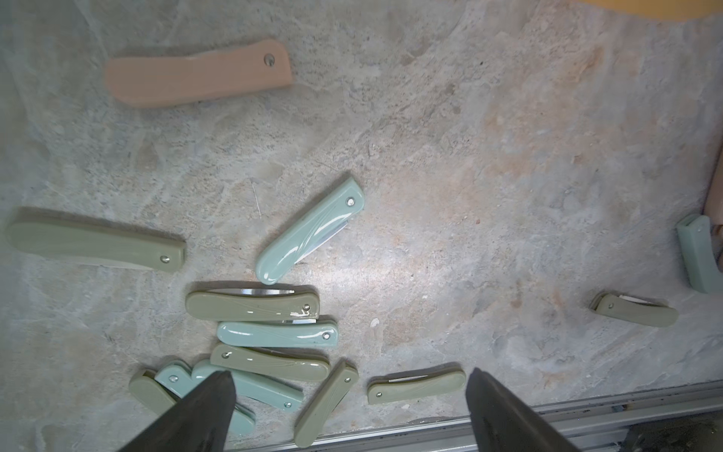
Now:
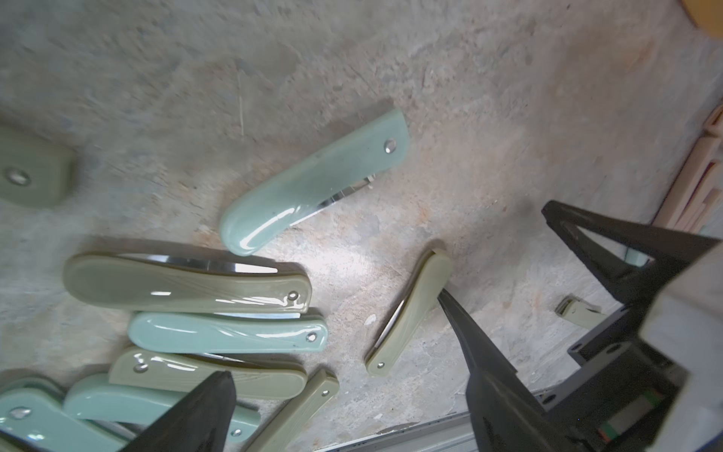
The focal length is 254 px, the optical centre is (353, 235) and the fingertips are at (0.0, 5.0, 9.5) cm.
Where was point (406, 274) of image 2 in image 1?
[396, 285]
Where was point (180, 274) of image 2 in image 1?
[238, 298]
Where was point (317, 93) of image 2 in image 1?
[298, 181]
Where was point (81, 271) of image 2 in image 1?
[192, 301]
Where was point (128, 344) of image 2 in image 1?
[218, 341]
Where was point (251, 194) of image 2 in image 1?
[269, 247]
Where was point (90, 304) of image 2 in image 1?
[198, 319]
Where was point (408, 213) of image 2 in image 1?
[383, 240]
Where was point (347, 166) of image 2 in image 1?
[324, 220]
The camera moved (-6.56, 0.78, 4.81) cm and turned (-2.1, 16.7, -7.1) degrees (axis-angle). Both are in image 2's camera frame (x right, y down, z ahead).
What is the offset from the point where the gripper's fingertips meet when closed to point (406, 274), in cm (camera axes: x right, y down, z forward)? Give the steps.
In image 1: (396, 285)
Lens distortion: small
With the camera's turn undone = (396, 285) rotated by (2.1, -16.7, 7.1) degrees = (316, 276)
Parallax in x = 316 - 406 = -90 px
Pixels from centre = 316 - 353 = -37 px
Depth = (focal length · move right - pixels from centre · move ahead) / parallax = (254 · (-6.56) - (-37) · 4.81) / (-90) = (-1666.24 - (-177.97)) / (-90) = -1488.27 / (-90) = 16.5 cm
Right of the camera ≈ 3.5 cm
Down from the camera ≈ 2.4 cm
From the fingertips = (right, down, depth) - fingertips = (3.5, 2.4, 16.5) - (0.0, 5.0, 9.5) = (3.5, -2.6, 7.0) cm
Between the fingers? no
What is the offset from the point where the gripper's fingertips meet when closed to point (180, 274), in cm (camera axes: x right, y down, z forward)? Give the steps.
In image 1: (238, 298)
Lens distortion: small
With the camera's turn undone = (238, 298) rotated by (2.1, -16.7, 7.1) degrees = (125, 278)
Parallax in x = 125 - 180 = -55 px
Pixels from centre = 125 - 353 = -228 px
Depth = (focal length · move right - pixels from centre · move ahead) / parallax = (254 · (-6.56) - (-228) · 4.81) / (-55) = (-1666.24 - (-1096.68)) / (-55) = -569.56 / (-55) = 10.4 cm
Right of the camera = (x - centre x) · depth / focal length = (180 - 353) · 10.4 / 254 = -7.1 cm
Down from the camera = (y - centre y) · depth / focal length = (274 - 235) · 10.4 / 254 = 1.6 cm
From the fingertips = (right, down, depth) - fingertips = (-7.1, 1.6, 10.4) - (0.0, 5.0, 9.5) = (-7.1, -3.4, 0.9) cm
Between the fingers? no
